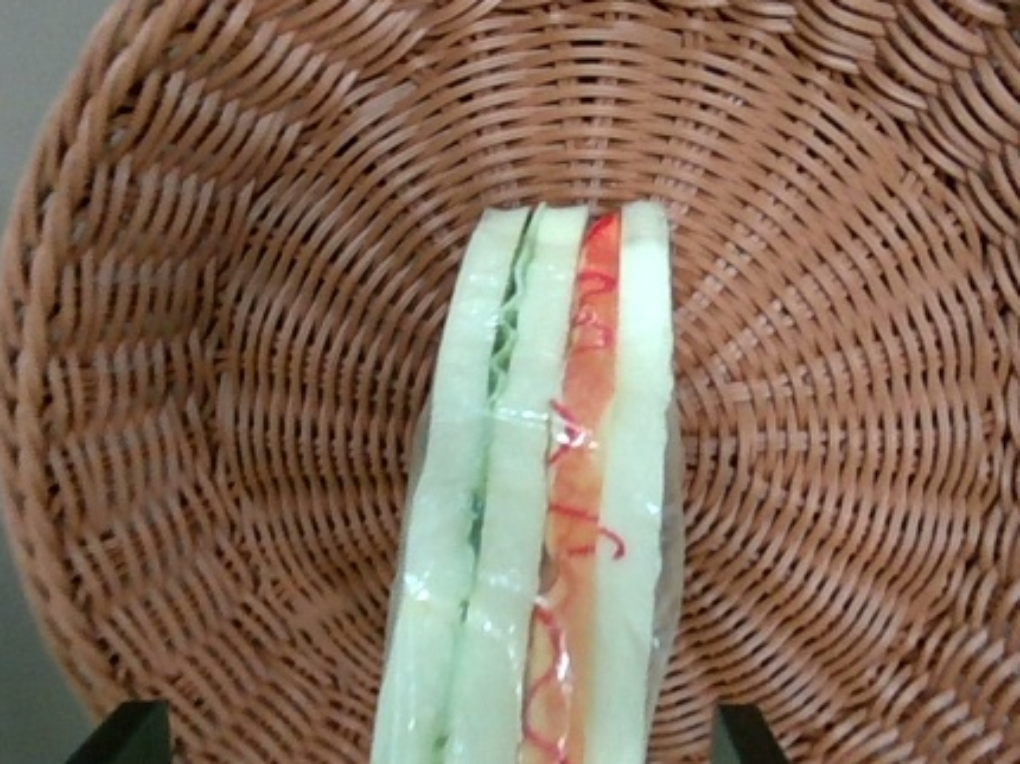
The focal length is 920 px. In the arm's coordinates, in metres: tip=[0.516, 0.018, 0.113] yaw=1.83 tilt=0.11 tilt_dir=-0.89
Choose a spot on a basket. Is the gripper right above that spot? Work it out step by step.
Basket: at (228, 316)
Spot straight below the gripper: (448, 717)
Offset right in the image ≈ -0.078 m
Offset up in the image ≈ 0.062 m
Image right, in the arm's axes = (cos(yaw), sin(yaw)) = (cos(1.83), sin(1.83)) = (-0.256, 0.967)
Image up, in the arm's axes = (-sin(yaw), cos(yaw)) = (-0.967, -0.256)
Move = offset right × image right + offset up × image up = -0.078 × (-0.256, 0.967) + 0.062 × (-0.967, -0.256) = (-0.040, -0.091) m
Goal = tip + move = (0.516, 0.018) + (-0.040, -0.091) = (0.476, -0.073) m
Distance to move = √((-0.040)² + (-0.091)²) = 0.099 m
Lined up (within 0.02 m)? 0.099 ≥ 0.02, so no
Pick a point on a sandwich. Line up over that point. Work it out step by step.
Sandwich: at (534, 556)
Spot straight below the gripper: (448, 717)
Offset right in the image ≈ 0.014 m
Offset up in the image ≈ 0.023 m
Image right, in the arm's axes = (cos(yaw), sin(yaw)) = (cos(1.83), sin(1.83)) = (-0.256, 0.967)
Image up, in the arm's axes = (-sin(yaw), cos(yaw)) = (-0.967, -0.256)
Move = offset right × image right + offset up × image up = 0.014 × (-0.256, 0.967) + 0.023 × (-0.967, -0.256) = (-0.026, 0.008) m
Goal = tip + move = (0.516, 0.018) + (-0.026, 0.008) = (0.490, 0.026) m
Distance to move = √((-0.026)² + 0.008²) = 0.027 m
Already lined up (within 0.02 m)? 0.027 ≥ 0.02, so no
